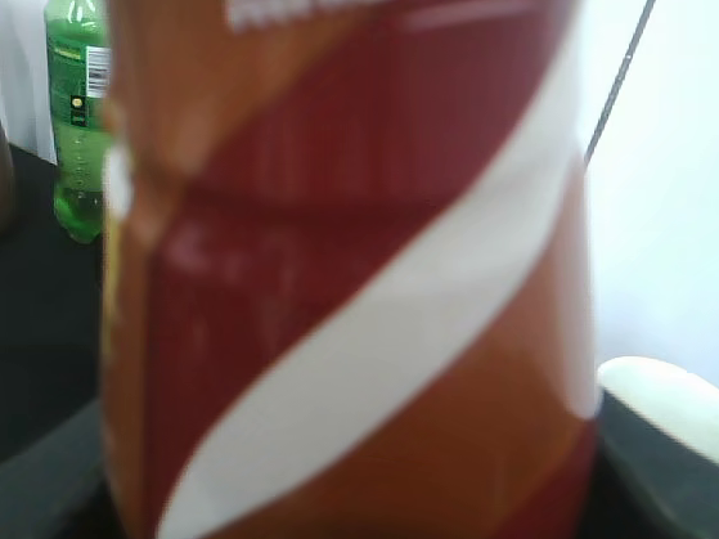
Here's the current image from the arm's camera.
Q: What depth would a depth sensor at the camera report for point 7,368?
A: 32.8 cm
Q: Judging from the image, how far is point 17,187 from point 660,373?
A: 45.4 cm
Q: Does the camera see point 714,355 at a greater distance than point 17,187? Answer yes or no.
A: no
